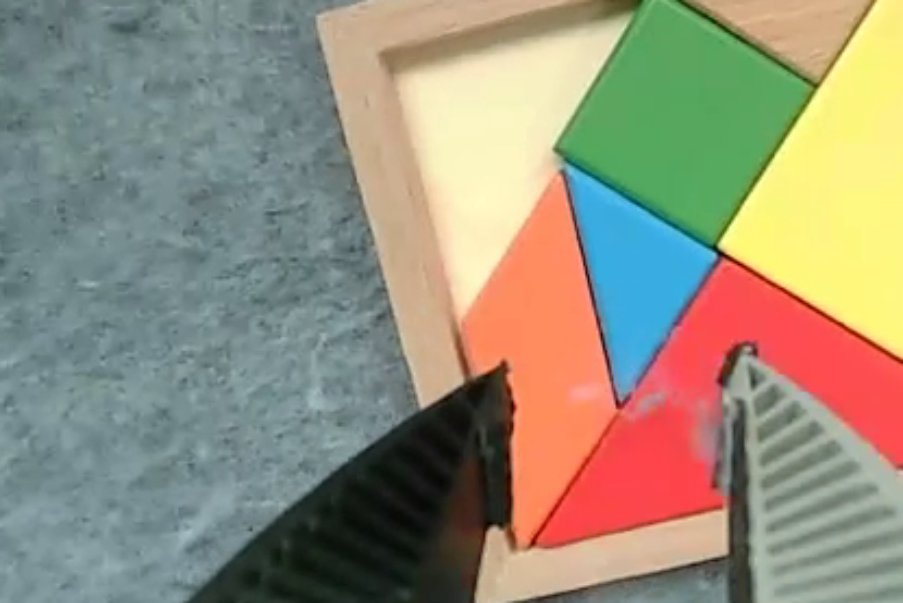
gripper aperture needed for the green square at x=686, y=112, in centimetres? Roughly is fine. 3
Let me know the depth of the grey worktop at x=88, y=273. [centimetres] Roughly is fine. 20
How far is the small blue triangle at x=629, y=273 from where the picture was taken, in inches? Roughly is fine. 7
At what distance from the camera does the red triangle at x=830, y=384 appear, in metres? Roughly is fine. 0.19
